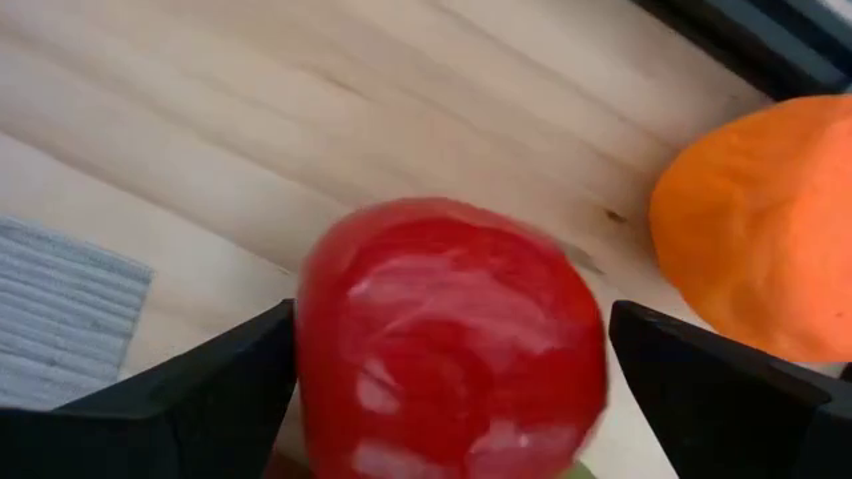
> The small red fruit at pixel <453, 331> is where the orange fruit at pixel <764, 228> has to end up. Which way does it move, left or right?
[1] left
[2] right
[1]
> To get the small red fruit at pixel <453, 331> onto the orange fruit at pixel <764, 228>, is the required image direction down or up?
[1] down
[2] up
[2]
